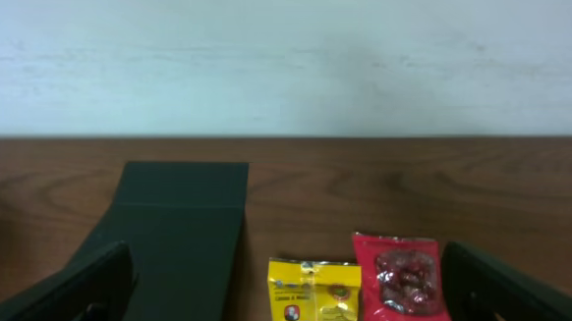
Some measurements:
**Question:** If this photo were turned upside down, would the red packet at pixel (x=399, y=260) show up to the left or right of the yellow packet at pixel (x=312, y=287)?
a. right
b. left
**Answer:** b.

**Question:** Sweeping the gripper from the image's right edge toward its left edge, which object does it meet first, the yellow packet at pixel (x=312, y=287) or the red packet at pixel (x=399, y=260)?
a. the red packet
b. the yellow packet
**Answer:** a.

